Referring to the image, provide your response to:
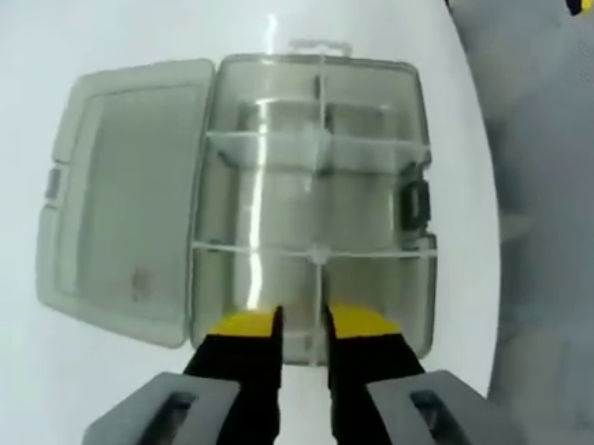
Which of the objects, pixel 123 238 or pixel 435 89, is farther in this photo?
pixel 435 89

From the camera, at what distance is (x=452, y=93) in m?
0.192

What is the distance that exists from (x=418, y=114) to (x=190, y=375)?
0.161 meters

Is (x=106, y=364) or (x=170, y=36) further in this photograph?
(x=170, y=36)

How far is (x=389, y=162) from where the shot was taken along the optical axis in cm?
15.8

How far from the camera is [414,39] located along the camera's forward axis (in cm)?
19.8

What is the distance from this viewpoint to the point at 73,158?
15.7 cm

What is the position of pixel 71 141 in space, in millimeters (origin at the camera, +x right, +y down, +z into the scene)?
(-159, -50, 153)

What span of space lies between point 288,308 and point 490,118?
0.762 feet

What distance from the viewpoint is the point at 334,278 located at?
0.570 ft

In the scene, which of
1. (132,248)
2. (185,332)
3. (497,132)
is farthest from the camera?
(497,132)

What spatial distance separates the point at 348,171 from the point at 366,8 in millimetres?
159

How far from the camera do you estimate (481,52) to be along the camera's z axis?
19.9 cm

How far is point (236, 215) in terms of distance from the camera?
179 millimetres

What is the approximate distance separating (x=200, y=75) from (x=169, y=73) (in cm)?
2.2

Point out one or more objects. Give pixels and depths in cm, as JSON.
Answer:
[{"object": "long divider", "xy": [322, 173], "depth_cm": 18.3}, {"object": "lid", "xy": [122, 199], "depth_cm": 17.0}, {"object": "open box", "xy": [318, 207], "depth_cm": 18.0}]

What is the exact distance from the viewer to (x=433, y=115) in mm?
189

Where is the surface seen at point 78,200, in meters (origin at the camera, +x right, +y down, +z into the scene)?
(-0.156, -0.009, 0.165)
